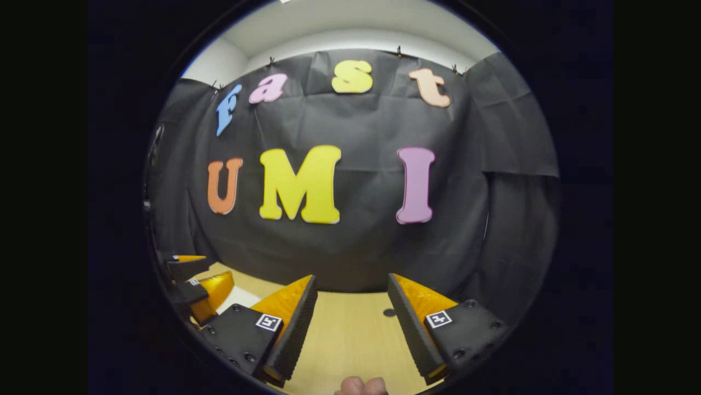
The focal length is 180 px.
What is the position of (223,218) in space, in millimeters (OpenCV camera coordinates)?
(-594, 20, 714)

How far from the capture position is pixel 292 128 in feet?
2.081

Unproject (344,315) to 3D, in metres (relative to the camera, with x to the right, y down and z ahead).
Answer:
(-0.014, 0.431, 0.581)

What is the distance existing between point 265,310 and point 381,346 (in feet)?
1.777

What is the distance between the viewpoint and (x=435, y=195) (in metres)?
0.665

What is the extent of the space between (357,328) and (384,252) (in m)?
0.360

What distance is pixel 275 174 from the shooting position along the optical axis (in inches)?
26.43

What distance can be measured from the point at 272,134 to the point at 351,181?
16.37 inches

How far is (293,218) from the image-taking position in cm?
70.3

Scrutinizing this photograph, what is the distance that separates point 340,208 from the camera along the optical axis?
68.2cm

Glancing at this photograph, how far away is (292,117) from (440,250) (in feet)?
2.969

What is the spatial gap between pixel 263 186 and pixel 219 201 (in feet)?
0.801

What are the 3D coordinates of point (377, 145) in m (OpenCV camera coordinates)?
(0.111, -0.298, 0.635)

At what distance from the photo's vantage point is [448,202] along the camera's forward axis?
67.3 cm

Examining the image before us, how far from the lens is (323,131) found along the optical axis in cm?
63.3

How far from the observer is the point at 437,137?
61.6 cm

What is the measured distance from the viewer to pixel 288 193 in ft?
2.236

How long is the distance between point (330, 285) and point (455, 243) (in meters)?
0.605
